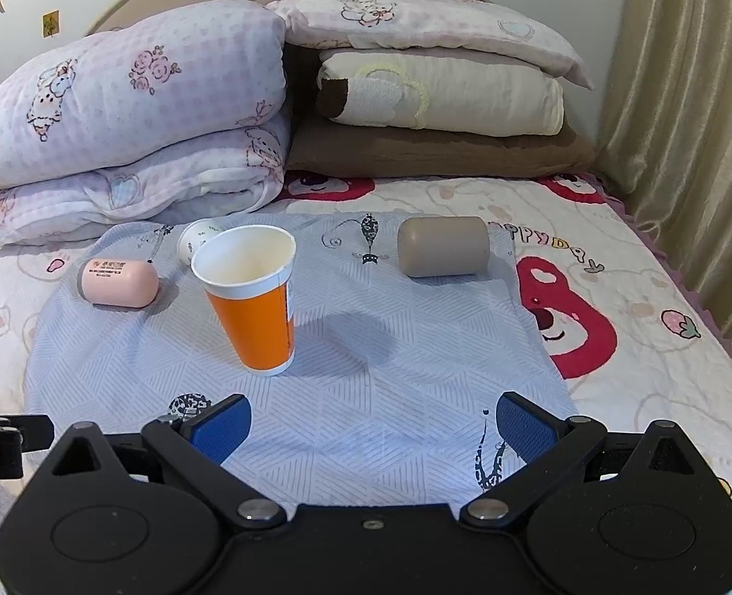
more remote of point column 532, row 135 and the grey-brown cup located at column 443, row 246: point column 532, row 135
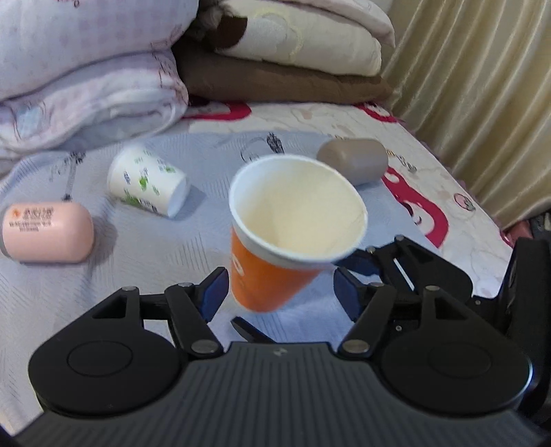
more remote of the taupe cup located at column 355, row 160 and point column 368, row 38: point column 368, row 38
